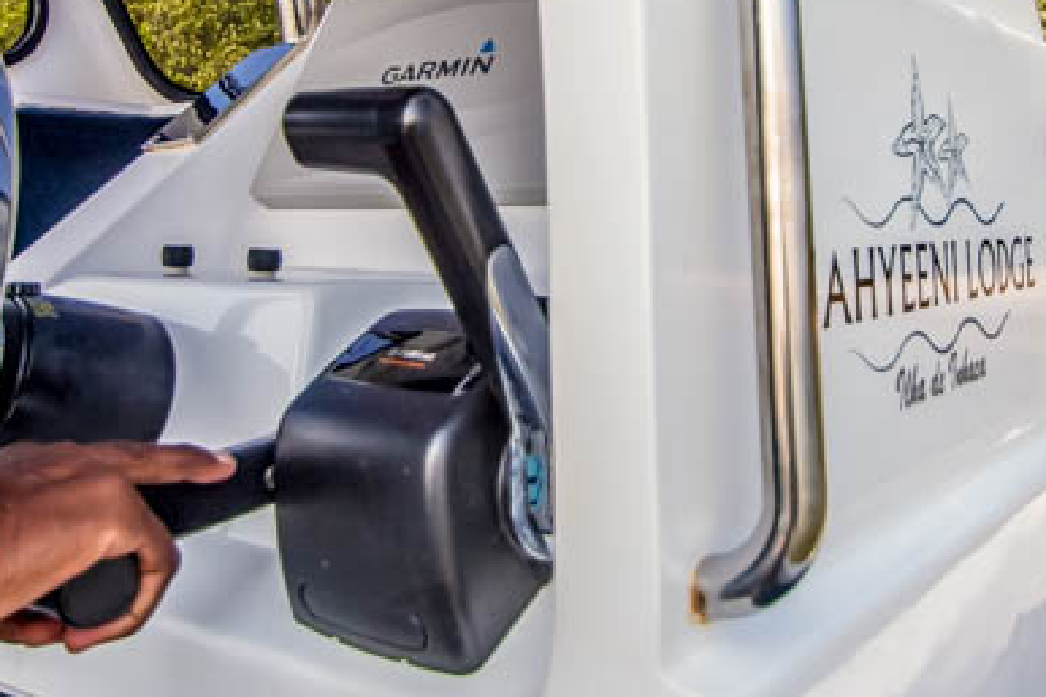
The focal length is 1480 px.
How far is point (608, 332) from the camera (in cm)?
65.6
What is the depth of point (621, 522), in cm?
65.8
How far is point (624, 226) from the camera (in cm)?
65.5
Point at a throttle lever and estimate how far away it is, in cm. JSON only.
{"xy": [456, 256], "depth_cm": 67.0}
